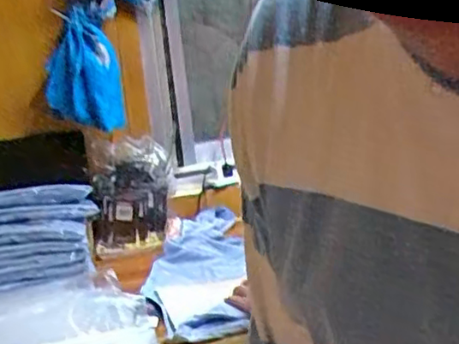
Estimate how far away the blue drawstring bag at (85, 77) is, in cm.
140.0
